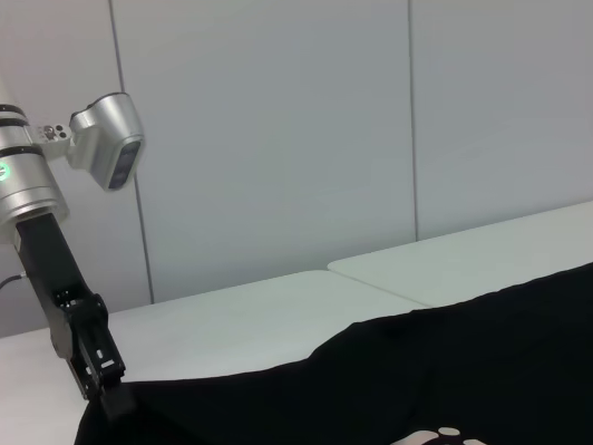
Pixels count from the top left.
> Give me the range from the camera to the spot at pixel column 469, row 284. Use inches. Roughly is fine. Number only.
30
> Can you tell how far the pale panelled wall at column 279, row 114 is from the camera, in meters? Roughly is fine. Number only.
0.88
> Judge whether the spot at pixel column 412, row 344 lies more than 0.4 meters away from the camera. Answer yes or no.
yes
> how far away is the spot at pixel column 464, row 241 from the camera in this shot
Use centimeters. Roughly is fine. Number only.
97
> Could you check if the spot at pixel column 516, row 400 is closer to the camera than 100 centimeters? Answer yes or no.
yes
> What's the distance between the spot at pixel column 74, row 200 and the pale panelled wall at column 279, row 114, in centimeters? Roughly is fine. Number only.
28
